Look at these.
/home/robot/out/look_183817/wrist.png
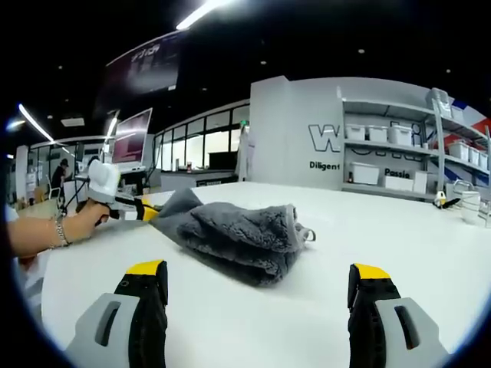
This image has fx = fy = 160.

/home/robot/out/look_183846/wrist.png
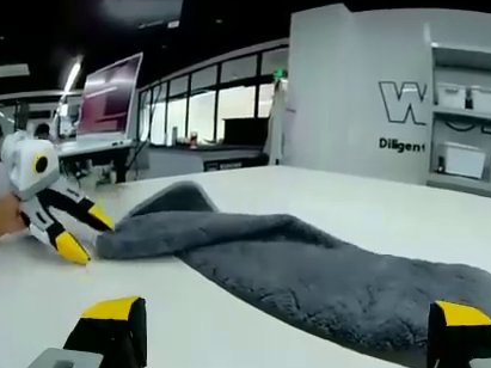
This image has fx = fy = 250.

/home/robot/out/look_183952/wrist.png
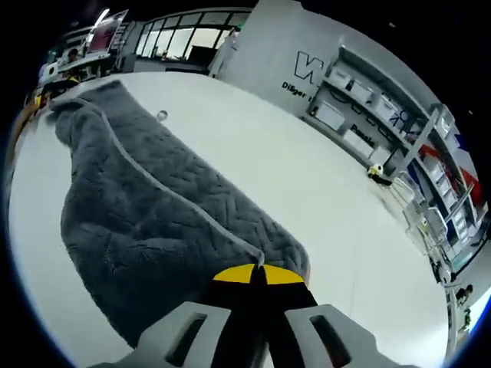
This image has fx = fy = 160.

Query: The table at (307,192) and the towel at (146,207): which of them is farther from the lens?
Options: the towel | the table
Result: the table
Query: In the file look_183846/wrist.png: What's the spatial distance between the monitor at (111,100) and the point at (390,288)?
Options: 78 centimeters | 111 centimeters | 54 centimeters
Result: 78 centimeters
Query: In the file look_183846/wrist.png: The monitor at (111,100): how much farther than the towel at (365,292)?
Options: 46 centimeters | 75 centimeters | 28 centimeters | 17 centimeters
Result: 46 centimeters
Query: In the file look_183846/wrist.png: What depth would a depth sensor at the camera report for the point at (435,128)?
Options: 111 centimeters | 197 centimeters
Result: 197 centimeters
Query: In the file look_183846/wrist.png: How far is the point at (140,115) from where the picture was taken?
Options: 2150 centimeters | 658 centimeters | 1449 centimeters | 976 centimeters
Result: 658 centimeters
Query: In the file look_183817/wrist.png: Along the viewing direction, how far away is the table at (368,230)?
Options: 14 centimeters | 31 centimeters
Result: 31 centimeters
